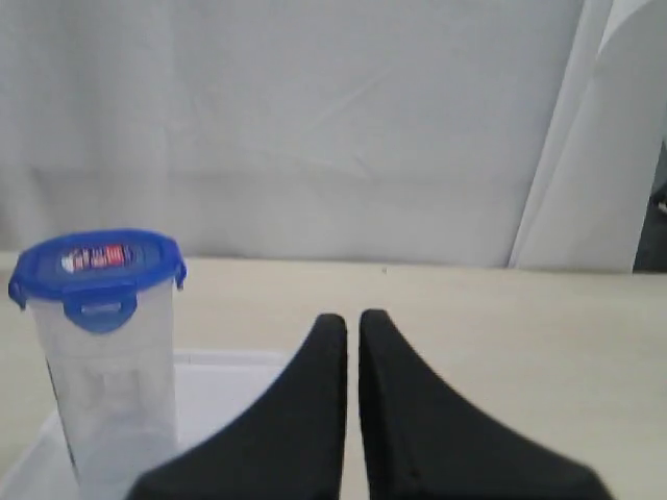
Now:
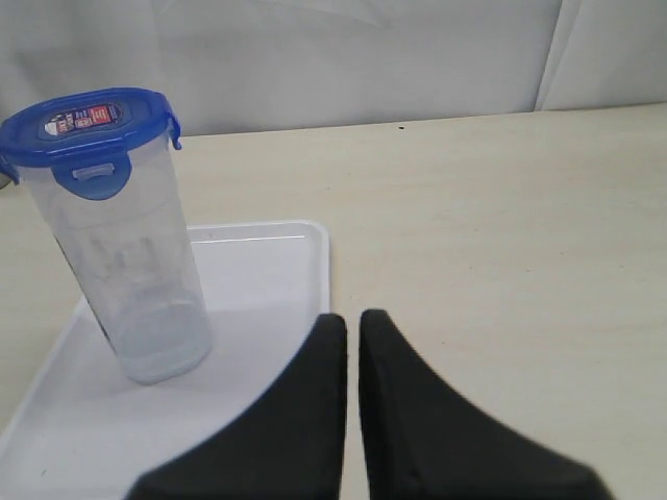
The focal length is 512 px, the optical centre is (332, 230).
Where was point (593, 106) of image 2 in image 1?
[561, 269]
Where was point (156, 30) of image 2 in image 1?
[170, 162]
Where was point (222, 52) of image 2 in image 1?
[226, 186]
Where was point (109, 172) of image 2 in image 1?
[116, 310]
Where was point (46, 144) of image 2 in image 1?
[62, 280]
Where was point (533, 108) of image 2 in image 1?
[506, 265]
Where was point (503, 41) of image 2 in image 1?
[481, 203]
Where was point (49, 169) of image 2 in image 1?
[61, 303]
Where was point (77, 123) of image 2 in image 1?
[93, 262]
